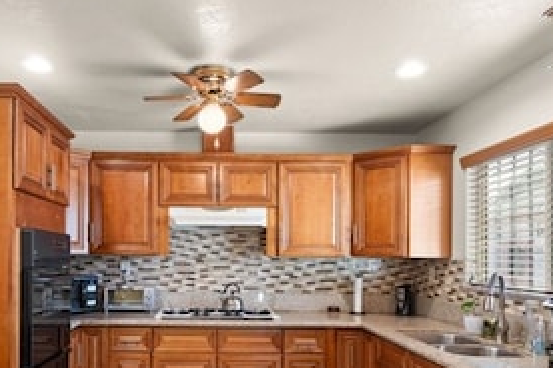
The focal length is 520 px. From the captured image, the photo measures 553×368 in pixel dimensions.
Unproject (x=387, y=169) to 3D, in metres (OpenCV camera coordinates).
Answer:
(0.82, -0.09, 4.13)

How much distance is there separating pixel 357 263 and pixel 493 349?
1723mm

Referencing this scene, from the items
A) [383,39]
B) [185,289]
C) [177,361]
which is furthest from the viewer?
[185,289]

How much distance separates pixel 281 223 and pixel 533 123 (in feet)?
6.11

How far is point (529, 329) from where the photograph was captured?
109 inches

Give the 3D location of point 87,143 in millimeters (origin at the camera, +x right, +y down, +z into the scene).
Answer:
(-1680, -346, 4421)

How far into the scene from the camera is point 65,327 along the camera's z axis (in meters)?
3.01

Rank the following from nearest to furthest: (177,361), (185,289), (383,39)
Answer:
(383,39)
(177,361)
(185,289)

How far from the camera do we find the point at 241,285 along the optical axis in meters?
4.38

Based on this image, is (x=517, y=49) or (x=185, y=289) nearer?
(x=517, y=49)

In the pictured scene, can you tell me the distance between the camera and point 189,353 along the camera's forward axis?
142 inches

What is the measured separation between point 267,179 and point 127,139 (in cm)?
130

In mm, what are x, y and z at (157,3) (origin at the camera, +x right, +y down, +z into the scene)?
(-532, -768, 2286)

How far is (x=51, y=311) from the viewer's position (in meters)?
2.74

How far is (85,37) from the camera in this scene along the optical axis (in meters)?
2.58

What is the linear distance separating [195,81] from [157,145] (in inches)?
66.0

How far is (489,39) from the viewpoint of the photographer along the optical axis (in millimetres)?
2807

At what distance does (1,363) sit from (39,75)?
5.67ft

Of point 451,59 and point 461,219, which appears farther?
point 461,219

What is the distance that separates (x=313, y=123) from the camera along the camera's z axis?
14.3 ft

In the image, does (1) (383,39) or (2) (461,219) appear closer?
(1) (383,39)

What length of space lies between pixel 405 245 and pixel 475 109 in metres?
1.04

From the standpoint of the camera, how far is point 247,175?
4.19m
